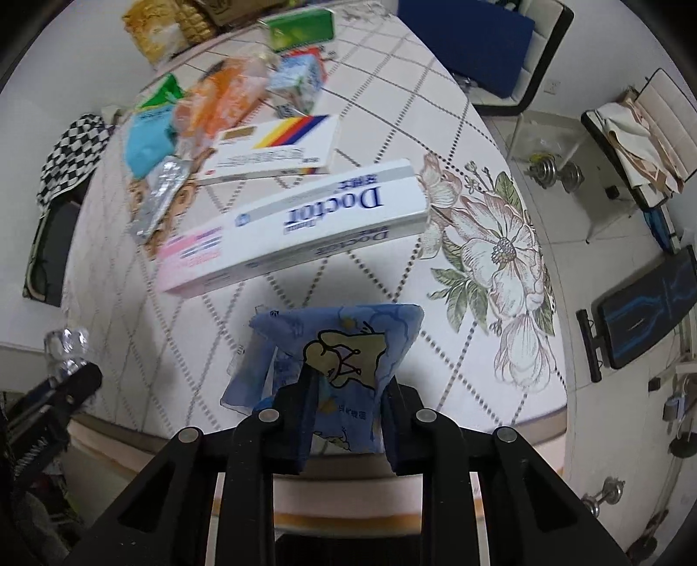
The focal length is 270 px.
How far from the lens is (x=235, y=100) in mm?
228

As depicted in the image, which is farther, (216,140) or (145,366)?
(216,140)

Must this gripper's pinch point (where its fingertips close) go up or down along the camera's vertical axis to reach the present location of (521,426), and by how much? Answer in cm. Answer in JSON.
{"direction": "down", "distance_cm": 5.2}

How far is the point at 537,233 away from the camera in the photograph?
865 mm

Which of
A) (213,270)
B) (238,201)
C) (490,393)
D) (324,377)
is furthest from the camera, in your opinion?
(238,201)

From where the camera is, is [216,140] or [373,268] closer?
[373,268]

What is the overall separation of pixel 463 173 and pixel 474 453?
0.643 ft

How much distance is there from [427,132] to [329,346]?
0.205m

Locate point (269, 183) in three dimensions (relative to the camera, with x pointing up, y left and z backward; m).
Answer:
(0.099, 0.067, -0.214)

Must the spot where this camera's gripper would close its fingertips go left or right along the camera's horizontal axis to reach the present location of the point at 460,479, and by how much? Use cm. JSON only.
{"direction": "right", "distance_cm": 2.7}

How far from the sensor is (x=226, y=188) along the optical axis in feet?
0.731

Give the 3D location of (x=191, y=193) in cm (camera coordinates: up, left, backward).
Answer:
(10.8, 16.1, -23.3)

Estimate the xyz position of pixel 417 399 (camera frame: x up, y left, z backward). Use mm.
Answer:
(-37, -26, -88)

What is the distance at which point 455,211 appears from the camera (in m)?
0.177

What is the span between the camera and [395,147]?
0.651 feet

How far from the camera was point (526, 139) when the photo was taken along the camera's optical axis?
785 mm

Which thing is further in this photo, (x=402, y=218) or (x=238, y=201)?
(x=238, y=201)

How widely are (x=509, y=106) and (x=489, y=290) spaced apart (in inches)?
31.56

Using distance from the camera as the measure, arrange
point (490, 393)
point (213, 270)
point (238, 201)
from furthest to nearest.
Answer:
point (238, 201) → point (213, 270) → point (490, 393)

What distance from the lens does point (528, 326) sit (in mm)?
152

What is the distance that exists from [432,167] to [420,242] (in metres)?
0.069

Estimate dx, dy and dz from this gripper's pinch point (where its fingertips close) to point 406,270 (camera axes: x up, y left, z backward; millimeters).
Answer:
(54, -40, -46)

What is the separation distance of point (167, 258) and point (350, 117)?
21.0 centimetres

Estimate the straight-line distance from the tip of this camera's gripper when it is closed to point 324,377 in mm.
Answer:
26

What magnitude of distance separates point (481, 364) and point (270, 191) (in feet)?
0.687

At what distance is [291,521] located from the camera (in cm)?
15.0

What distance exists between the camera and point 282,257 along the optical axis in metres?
0.178
